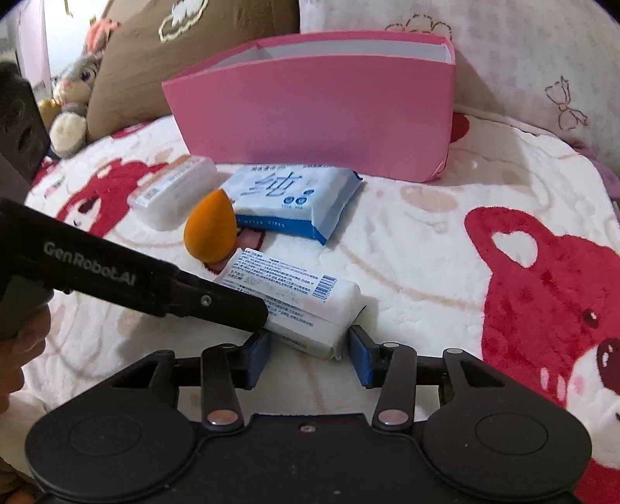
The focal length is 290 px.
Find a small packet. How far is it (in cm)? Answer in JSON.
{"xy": [298, 299], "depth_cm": 12.9}
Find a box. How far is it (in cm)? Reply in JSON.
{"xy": [310, 113], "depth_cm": 21.4}
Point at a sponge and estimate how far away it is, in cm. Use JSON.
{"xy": [211, 229], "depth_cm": 19.2}
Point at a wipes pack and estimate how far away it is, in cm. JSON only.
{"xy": [295, 194], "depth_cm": 20.2}
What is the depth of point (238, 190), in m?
0.23
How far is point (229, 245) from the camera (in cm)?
20.3
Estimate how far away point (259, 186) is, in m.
0.23
